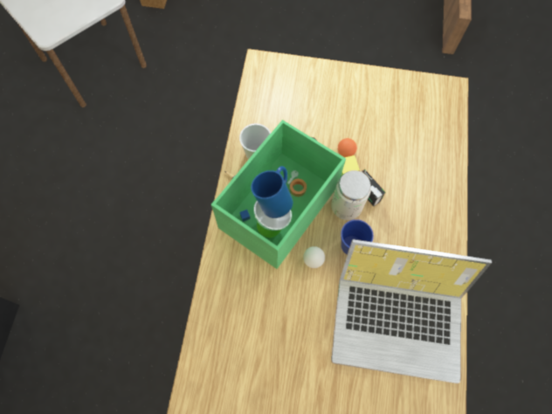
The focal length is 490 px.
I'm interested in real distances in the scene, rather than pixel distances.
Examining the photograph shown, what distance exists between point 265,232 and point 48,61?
1.982 m

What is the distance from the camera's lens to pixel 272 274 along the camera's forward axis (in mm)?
1296

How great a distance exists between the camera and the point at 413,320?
4.076ft

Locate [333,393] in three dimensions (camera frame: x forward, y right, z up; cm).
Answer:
(118.6, 13.9, -45.4)

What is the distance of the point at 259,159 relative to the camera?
128.7cm

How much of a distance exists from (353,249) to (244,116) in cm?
57.5

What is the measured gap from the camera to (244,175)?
4.099 feet

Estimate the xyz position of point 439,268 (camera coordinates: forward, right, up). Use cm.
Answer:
(115.9, 39.0, -14.6)

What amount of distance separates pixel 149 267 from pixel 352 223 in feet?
4.016

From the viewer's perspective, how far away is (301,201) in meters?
1.374

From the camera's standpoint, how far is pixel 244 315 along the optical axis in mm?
1255

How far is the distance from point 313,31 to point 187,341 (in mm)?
2036

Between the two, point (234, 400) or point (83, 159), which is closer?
point (234, 400)

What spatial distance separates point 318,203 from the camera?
1267mm

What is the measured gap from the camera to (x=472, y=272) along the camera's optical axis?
115.0cm

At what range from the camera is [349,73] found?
1.546 meters

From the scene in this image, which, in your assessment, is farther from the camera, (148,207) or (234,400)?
(148,207)

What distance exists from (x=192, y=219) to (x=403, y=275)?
1.289 metres

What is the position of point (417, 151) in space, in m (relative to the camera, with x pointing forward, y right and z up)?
(1.442, 0.418, 0.164)

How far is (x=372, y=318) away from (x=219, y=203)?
486mm
